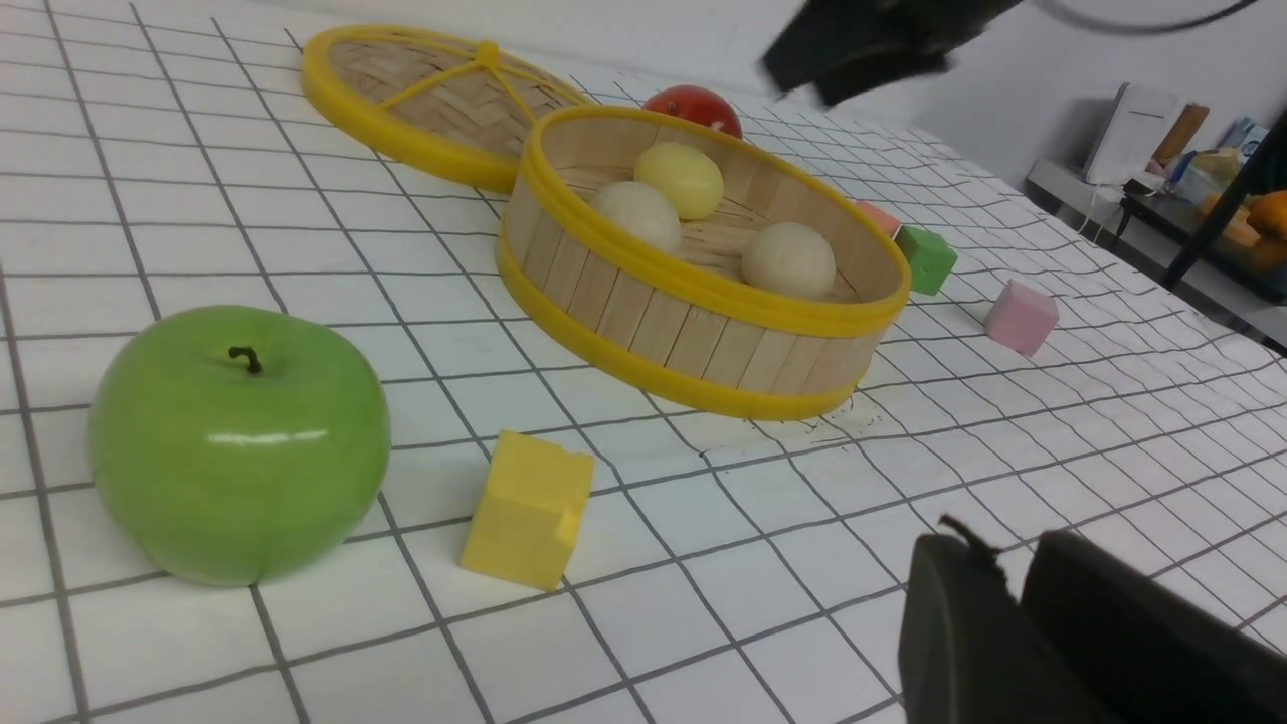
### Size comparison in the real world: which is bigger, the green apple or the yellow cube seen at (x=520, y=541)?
green apple

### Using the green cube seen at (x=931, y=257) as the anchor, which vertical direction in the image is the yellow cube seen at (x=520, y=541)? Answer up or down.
down

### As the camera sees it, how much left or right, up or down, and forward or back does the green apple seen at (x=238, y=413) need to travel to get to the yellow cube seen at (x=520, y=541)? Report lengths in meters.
0.063 right, then 0.045 down, then 0.063 forward

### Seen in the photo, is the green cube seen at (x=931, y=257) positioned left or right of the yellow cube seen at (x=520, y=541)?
right

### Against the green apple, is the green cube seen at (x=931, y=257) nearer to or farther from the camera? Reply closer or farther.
farther

